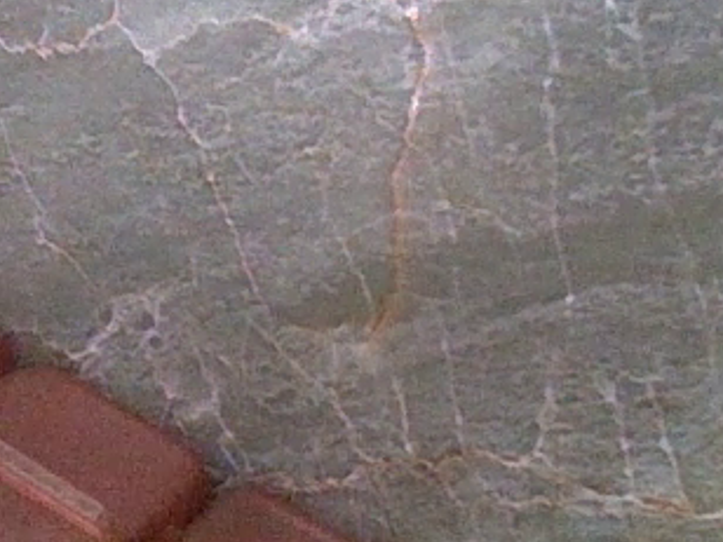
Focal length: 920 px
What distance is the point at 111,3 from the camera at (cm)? ~9.8 cm
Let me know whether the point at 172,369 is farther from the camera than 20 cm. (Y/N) N
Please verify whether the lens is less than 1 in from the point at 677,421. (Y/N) N
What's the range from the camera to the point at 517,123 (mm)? ~89 mm
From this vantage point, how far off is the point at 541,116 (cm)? ~8.8 cm
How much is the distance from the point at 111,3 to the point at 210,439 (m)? ~0.050 m
